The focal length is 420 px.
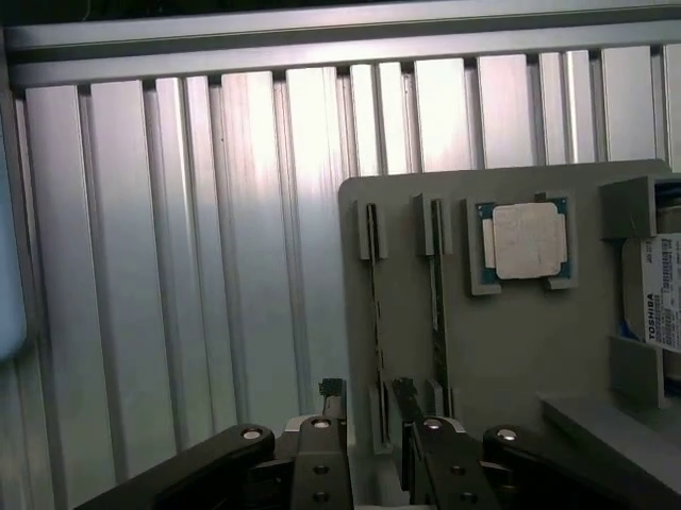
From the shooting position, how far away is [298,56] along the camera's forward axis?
10.22 inches

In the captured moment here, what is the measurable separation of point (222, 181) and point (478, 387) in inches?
8.01

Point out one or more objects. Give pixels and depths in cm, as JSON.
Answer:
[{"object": "ram", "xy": [375, 309], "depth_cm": 25.2}, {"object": "Toshiba-labelled hard drive", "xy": [659, 292], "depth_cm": 22.2}, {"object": "square silver CPU chip", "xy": [527, 241], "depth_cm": 24.2}]

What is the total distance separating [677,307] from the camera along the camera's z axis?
0.693 feet

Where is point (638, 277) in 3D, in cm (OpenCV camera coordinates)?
(17.1, 1.0, 23.7)

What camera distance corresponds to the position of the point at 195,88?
26.0 centimetres

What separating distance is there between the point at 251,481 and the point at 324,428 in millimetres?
21

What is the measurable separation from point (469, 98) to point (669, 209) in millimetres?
126

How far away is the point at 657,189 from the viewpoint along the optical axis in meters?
0.23

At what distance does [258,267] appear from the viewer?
0.26 metres

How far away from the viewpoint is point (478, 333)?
0.26 metres

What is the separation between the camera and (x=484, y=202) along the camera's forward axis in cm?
24.7

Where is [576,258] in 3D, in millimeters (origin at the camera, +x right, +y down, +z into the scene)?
(139, -1, 245)

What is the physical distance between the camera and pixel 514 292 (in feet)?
0.84

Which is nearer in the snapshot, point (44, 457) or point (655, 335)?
point (655, 335)

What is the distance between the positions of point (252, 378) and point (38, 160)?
0.625 feet

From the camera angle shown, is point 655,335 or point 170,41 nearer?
point 655,335
